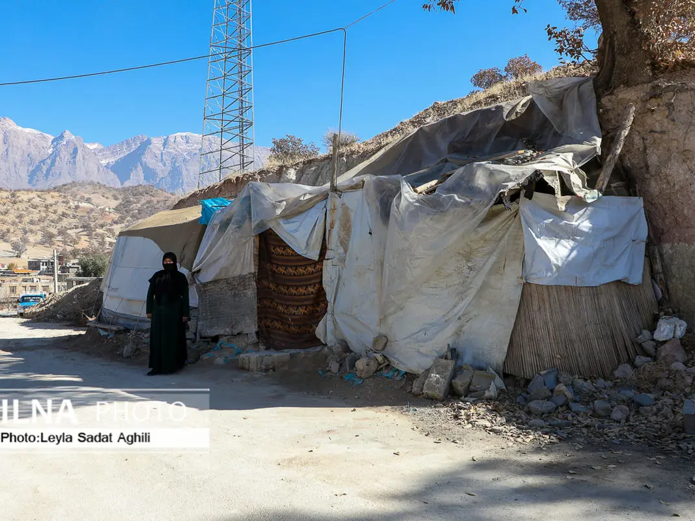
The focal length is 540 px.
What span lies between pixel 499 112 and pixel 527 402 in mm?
3854

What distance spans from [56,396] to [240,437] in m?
2.13

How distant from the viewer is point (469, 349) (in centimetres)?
488

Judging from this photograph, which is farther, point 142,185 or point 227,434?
point 142,185

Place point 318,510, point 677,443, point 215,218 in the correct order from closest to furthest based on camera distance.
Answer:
point 318,510 < point 677,443 < point 215,218

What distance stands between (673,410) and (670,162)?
277cm

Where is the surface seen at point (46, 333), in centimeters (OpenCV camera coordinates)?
(-599, 145, 1086)

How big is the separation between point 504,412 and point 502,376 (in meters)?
0.60

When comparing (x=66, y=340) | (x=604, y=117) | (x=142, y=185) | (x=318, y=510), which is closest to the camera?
(x=318, y=510)

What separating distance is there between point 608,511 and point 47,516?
8.38ft

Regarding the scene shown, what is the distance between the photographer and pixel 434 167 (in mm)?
6588

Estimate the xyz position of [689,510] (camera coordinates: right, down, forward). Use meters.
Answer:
(1.62, 1.19, 2.58)

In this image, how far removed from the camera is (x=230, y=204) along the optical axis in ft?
24.0

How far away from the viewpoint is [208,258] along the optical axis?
7.31 m

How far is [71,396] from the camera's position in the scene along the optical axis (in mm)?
4844

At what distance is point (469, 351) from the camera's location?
16.0ft

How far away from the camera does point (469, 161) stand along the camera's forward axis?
6419mm

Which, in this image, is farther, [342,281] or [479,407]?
[342,281]

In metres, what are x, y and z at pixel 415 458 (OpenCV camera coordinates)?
(0.42, 1.22, 3.36)

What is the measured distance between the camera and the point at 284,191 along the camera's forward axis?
22.7ft

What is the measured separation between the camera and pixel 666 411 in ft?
12.7

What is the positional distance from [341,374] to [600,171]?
11.0ft

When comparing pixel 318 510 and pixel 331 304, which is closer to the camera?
pixel 318 510
